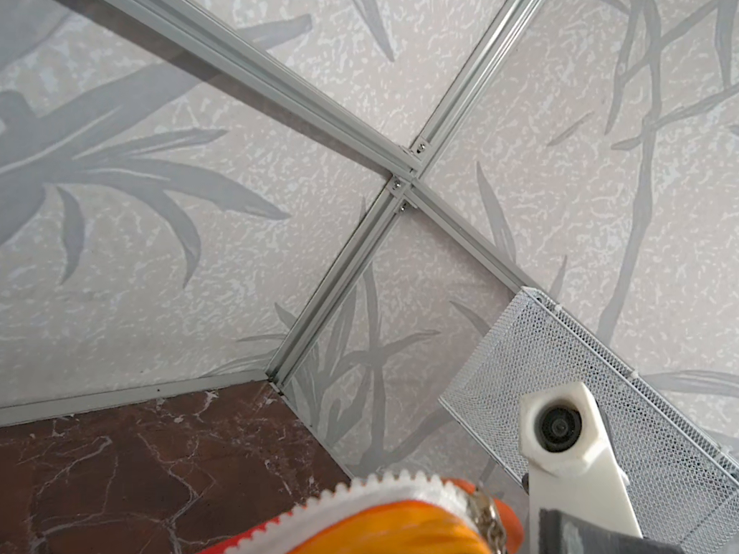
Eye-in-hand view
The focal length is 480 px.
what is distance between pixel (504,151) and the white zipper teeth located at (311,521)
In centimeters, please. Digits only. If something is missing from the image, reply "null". 68.0
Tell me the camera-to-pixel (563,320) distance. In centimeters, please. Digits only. 60.4
